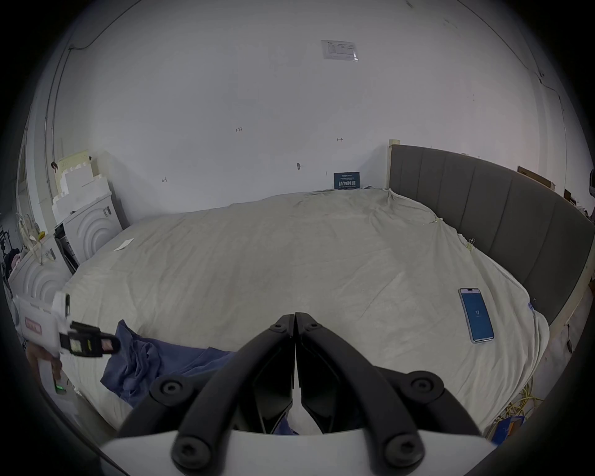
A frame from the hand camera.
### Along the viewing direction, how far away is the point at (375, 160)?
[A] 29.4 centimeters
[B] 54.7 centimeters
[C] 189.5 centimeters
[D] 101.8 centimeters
D

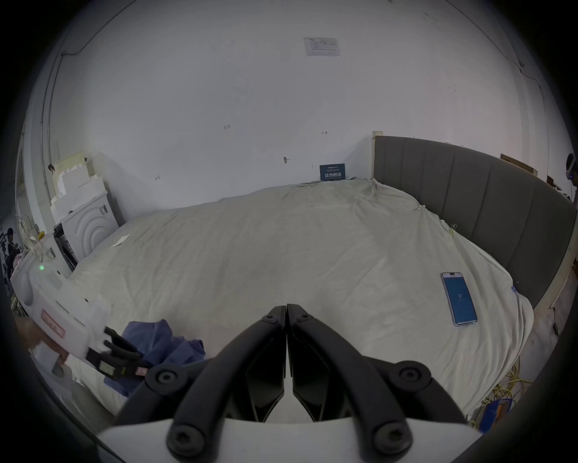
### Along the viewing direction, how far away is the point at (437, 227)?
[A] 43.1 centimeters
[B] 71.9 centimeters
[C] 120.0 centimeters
A

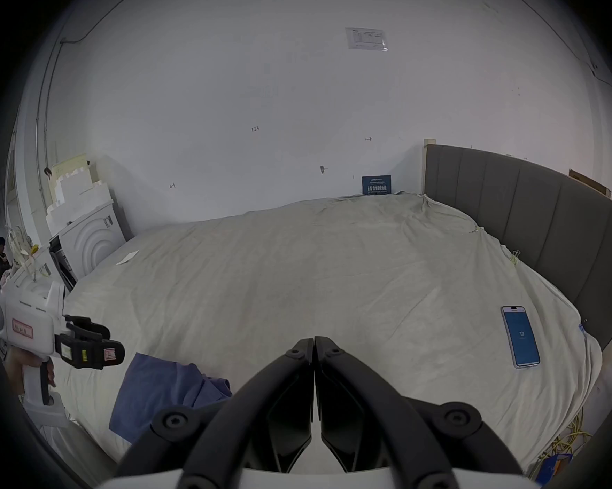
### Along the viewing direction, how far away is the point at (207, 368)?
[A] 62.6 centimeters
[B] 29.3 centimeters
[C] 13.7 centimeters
B

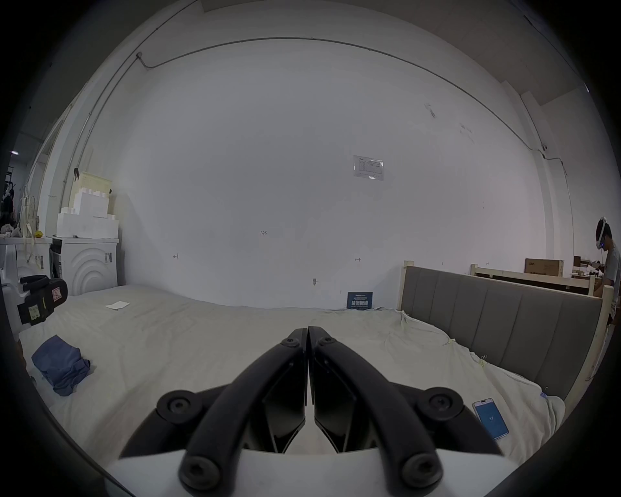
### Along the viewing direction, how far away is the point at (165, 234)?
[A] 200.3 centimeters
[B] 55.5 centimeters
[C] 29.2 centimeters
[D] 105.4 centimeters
D

